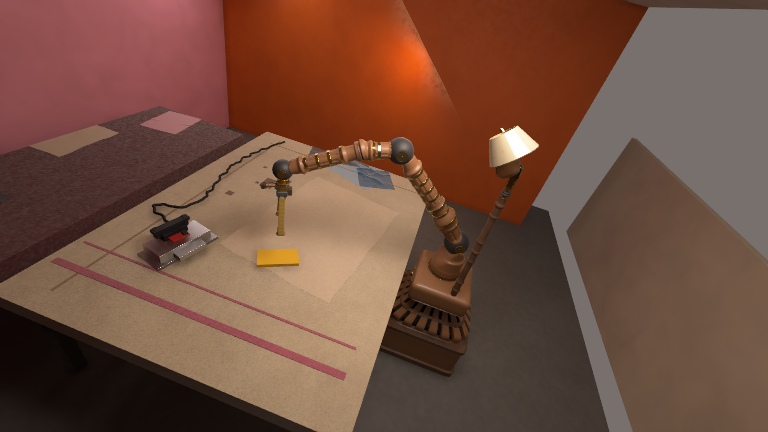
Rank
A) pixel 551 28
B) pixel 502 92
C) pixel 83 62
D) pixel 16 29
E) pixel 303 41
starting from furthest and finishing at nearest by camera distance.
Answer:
pixel 303 41, pixel 502 92, pixel 551 28, pixel 83 62, pixel 16 29

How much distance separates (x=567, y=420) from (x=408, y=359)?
3.728 ft

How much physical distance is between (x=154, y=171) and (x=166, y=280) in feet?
3.391

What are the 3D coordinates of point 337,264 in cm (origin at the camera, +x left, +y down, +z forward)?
(26.9, 28.1, 191.6)

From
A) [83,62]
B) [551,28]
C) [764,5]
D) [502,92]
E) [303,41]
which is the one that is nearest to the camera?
[764,5]

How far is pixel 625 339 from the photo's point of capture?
8.552ft

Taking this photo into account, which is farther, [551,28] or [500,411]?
[551,28]

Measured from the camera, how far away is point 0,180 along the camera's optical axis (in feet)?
6.138

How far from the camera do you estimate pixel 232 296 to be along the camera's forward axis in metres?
1.595

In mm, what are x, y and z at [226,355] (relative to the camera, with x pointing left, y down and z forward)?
(651, 576, 1368)

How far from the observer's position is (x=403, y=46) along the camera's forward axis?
3.392 meters

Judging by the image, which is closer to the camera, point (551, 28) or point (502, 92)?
point (551, 28)

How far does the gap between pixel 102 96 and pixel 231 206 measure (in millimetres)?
1768

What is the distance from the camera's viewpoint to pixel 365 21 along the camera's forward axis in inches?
132.46

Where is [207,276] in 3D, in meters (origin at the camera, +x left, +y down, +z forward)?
(0.882, 0.302, 1.654)

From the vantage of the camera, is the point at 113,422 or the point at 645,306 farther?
the point at 645,306

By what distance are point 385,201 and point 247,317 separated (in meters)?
1.351

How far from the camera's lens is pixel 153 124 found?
2729 mm

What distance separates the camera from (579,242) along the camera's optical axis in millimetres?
3819

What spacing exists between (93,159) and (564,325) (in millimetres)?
3829

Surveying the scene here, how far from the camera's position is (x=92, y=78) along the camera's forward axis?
2.629 metres

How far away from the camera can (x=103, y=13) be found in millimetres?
2548

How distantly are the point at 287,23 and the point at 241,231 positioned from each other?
271.6cm
